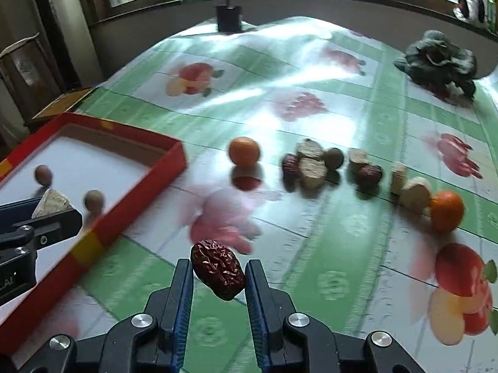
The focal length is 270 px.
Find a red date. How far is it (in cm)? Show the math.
Location: (215, 263)
Edge pixels: (195, 244), (241, 290)
Span in pixels = sqrt((241 - 195)^2 + (290 - 244)^2) = 65 px
Real span: about 2.9 cm
Depth = focal length * real span / span in pixels = 270 * 2.9 / 65 = 12.0 cm
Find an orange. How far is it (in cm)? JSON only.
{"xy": [446, 203], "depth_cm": 15.7}
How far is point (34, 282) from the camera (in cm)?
10.1
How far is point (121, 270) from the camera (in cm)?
20.4
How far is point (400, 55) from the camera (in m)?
0.430
